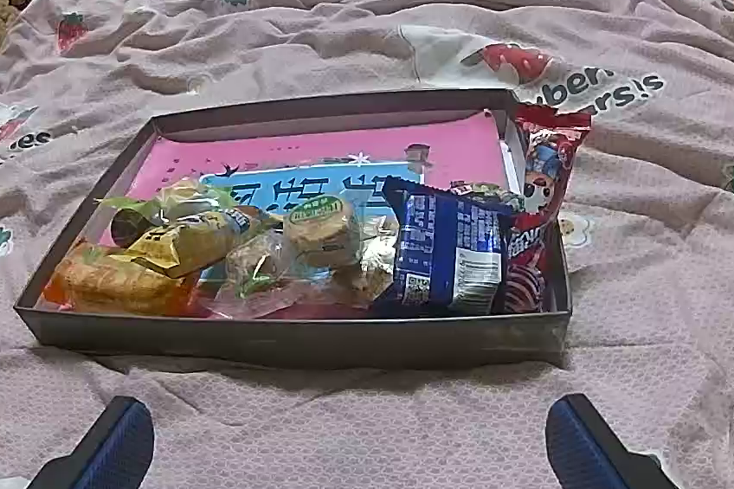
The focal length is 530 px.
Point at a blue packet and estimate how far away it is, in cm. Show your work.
Location: (453, 239)
Endpoints: (396, 246), (506, 255)
Size in the image = sqrt((506 - 396)^2 + (255 - 246)^2) = 110 px
Physical size ≈ 5.1 cm
Distance = focal length * physical size / size in the image = 530 * 5.1 / 110 = 24.6 cm
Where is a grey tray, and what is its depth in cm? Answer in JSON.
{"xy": [457, 341], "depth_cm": 23.0}
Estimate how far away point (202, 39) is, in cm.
56.1
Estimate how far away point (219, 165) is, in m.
0.402
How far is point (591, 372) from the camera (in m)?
0.220
